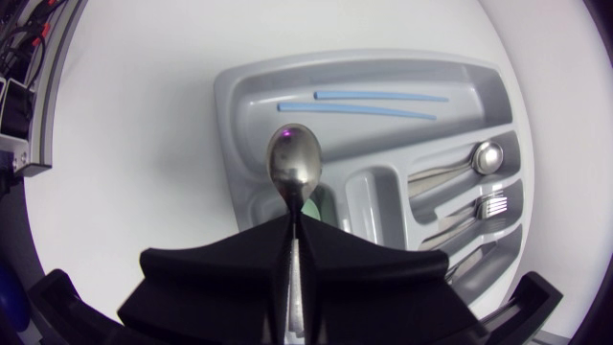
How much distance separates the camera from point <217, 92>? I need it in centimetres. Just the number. 14.5
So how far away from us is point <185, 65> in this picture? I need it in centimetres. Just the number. 17.2
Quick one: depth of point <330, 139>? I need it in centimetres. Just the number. 18.8
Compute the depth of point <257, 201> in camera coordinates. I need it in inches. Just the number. 5.7
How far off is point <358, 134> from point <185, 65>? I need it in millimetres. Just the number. 176
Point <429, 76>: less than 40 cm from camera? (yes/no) yes
